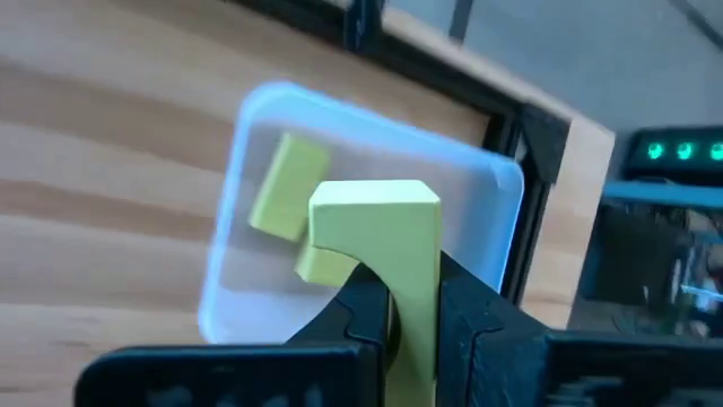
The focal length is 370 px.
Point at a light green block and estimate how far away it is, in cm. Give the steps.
Pixel: (299, 163)
Edges: (272, 235), (309, 140)
Apparent span = √((309 − 272)² + (235 − 140)²) = 102 px
Real span ≈ 6.4 cm
Distance from the camera = focal length × real span ÷ apparent span = 370 × 6.4 ÷ 102 = 23.2 cm
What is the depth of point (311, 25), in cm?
22.7
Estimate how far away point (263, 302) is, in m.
0.25
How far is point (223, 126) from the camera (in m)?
0.22
